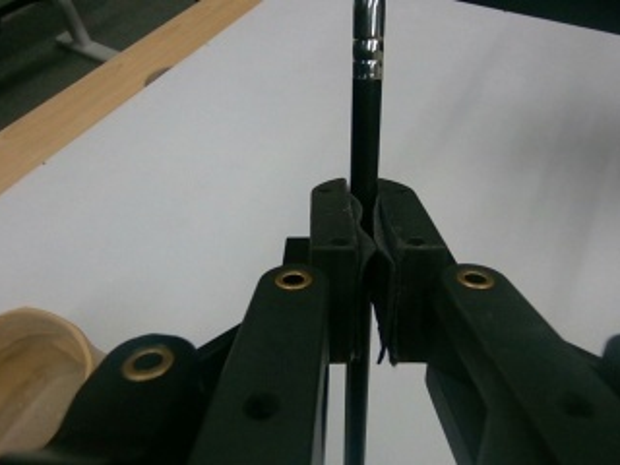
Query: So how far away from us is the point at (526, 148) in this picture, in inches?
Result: Roughly 12.7 inches from the viewpoint.
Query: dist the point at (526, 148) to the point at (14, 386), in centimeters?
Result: Somewhere around 35.8 centimeters.
